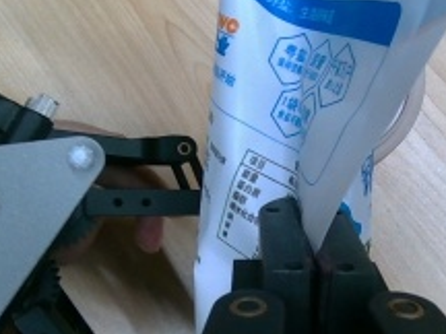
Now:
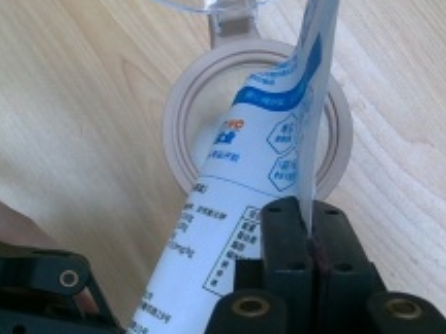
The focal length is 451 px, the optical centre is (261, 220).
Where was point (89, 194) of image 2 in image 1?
hidden
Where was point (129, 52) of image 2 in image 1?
[172, 13]
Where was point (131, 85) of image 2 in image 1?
[174, 47]
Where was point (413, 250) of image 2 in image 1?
out of view
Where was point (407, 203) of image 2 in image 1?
out of view
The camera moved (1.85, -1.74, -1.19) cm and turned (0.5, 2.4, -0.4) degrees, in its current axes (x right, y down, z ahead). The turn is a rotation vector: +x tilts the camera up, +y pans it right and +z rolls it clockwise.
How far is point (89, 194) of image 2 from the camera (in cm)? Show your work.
In image 1: hidden, so can't triangulate
Estimated depth ~ 27.0 cm
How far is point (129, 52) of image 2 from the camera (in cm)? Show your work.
In image 1: (172, 13)
Lens distortion: small
Corrected for the turn = (172, 13) rotated by (-0.5, -2.4, 0.4) degrees = (154, 15)
Parallax in y = 15 - 52 = -37 px
Pixels from centre = 15 - 220 = -205 px
Depth = (focal length * move down - pixels from centre * move ahead) / parallax = (451 * (-1.74) - (-205) * (-1.19)) / (-37) = (-784.74 - 243.95) / (-37) = -1028.69 / (-37) = 27.8 cm
